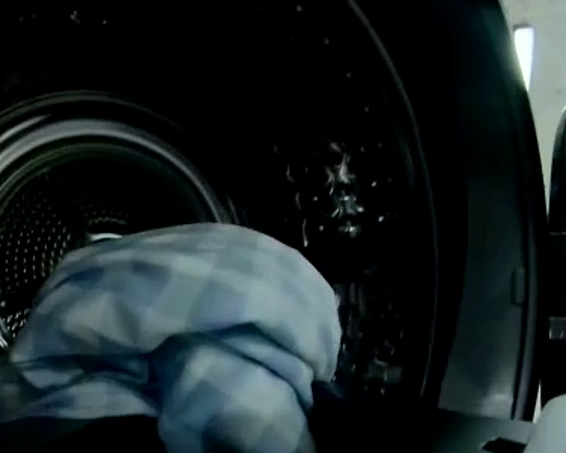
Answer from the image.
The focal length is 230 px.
Compute the depth of the spot at 59,160 in camera coordinates.
Answer: Close to 24.6 centimetres.
Relative to the spot at 35,137, how far back does the spot at 122,221 sit?
Answer: Roughly 12.7 centimetres farther from the camera.
Which is farther away in this picture, the spot at 42,206 or the spot at 137,133?
Answer: I'd go with the spot at 137,133.
Quick check: how far is the spot at 122,221 from the spot at 24,249?
Answer: roughly 16.7 centimetres
Can you tell how far the spot at 24,249 is from the camera?
Answer: Close to 20.0 centimetres.
Please compute the straight-line distance between the spot at 137,133 and the spot at 59,160.
Answer: About 13.6 centimetres, straight-line.
